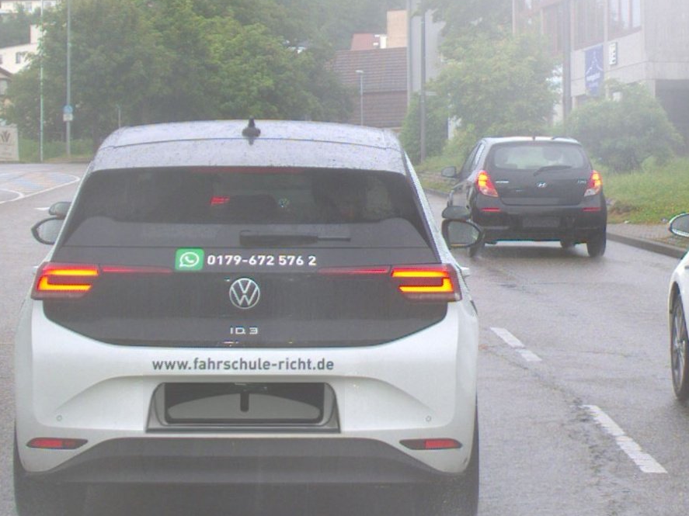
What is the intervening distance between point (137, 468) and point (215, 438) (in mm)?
314

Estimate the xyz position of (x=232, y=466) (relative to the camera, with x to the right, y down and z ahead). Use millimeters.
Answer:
(-386, 715, 9211)

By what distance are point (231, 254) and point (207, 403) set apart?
54 centimetres

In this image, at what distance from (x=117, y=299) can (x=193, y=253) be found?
1.06 feet

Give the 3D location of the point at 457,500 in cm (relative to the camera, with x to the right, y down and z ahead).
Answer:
(40, 85, 938)

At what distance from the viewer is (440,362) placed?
30.5 ft

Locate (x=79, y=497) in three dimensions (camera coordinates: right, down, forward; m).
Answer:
(-0.92, 0.83, 9.30)

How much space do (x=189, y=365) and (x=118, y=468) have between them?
1.42 ft

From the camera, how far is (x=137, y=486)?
943 cm

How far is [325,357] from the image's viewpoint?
364 inches

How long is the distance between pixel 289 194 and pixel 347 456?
0.94m

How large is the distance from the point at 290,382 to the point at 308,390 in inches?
2.7

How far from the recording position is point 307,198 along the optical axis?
30.5 ft

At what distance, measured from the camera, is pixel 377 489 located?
9.22 metres

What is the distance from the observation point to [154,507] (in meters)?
9.24

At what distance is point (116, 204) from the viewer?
31.2 ft

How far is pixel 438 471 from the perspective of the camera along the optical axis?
9.26 m

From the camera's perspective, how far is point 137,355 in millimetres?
9318
